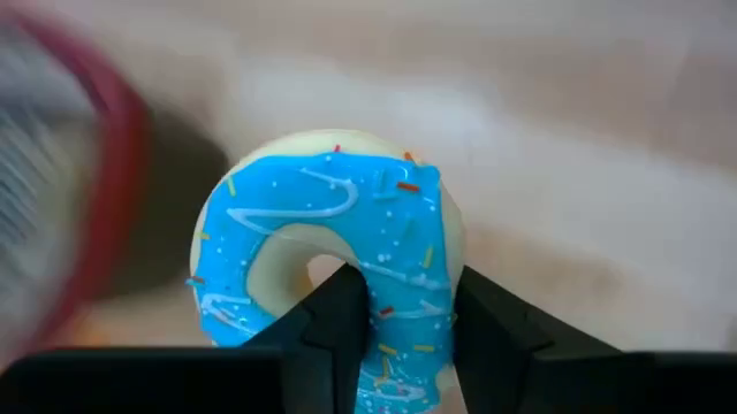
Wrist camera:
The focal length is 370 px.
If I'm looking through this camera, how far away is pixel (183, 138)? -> 20.0 centimetres
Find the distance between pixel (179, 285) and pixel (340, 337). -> 16.4 centimetres
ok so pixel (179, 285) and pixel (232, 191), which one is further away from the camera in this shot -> Pixel (179, 285)
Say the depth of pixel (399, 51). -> 16.8 centimetres
